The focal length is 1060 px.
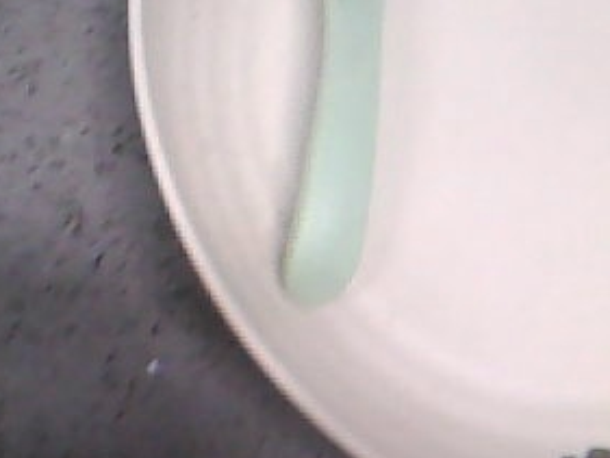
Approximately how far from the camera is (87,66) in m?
0.252

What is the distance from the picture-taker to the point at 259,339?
217 millimetres

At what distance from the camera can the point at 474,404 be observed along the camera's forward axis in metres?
0.255

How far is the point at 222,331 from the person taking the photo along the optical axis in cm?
24.1

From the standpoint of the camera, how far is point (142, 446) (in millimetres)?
228

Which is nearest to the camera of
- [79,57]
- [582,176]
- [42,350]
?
[42,350]

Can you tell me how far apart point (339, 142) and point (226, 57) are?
0.036 meters

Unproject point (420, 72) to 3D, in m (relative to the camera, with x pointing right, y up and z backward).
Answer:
(0.030, 0.040, -0.278)

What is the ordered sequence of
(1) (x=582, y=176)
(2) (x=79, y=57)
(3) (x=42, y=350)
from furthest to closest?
(1) (x=582, y=176) > (2) (x=79, y=57) > (3) (x=42, y=350)

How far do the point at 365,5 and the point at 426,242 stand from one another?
6.0 centimetres

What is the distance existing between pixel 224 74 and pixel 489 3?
3.10 inches

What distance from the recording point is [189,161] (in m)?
0.240

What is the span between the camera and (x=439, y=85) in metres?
0.278

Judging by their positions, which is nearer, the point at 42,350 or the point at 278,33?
the point at 42,350

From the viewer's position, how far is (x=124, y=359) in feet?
0.763

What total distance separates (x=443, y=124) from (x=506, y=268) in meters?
0.040

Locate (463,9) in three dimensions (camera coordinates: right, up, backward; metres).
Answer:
(0.042, 0.058, -0.287)

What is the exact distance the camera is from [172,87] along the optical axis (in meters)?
0.237

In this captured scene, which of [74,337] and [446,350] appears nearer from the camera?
[74,337]

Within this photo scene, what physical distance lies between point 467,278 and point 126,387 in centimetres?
8.9

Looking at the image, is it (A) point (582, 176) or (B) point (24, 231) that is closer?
(B) point (24, 231)

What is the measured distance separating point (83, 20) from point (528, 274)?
12.6cm

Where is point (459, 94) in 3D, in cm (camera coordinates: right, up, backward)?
(4.0, 3.5, -27.9)
